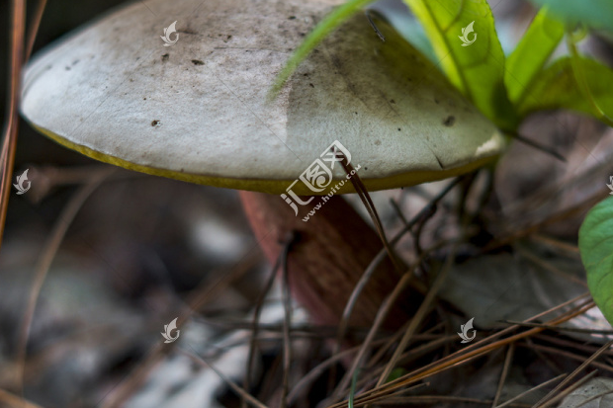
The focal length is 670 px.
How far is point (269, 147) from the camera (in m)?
0.10
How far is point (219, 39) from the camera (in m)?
0.12
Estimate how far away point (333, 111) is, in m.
0.11
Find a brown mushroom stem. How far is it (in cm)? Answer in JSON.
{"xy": [326, 258], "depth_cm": 14.7}
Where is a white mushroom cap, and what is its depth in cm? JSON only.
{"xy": [234, 82], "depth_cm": 11.4}
